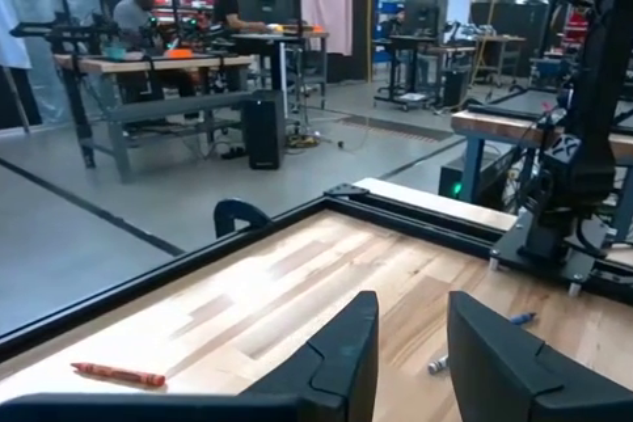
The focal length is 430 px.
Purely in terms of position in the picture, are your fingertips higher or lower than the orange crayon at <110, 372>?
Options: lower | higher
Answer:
higher
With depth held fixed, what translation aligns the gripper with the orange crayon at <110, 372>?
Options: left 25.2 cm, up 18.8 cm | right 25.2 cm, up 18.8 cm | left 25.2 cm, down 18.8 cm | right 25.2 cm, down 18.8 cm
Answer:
left 25.2 cm, down 18.8 cm
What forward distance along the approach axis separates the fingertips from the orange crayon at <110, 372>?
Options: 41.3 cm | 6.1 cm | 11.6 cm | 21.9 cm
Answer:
21.9 cm
